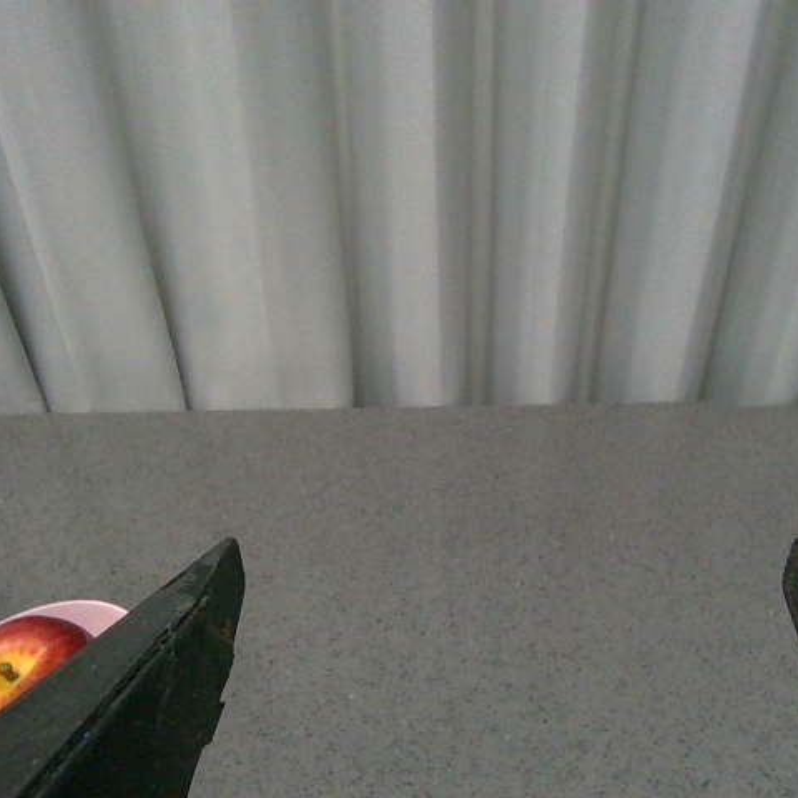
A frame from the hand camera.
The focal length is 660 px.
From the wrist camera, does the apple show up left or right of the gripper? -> left
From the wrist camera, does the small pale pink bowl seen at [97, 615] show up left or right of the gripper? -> left
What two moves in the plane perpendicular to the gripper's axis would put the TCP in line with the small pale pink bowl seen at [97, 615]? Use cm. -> left by 22.5 centimetres, then down by 24.6 centimetres
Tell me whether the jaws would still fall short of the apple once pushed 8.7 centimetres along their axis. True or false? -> true
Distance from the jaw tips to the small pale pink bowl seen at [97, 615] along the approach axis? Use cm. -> 21.1 centimetres
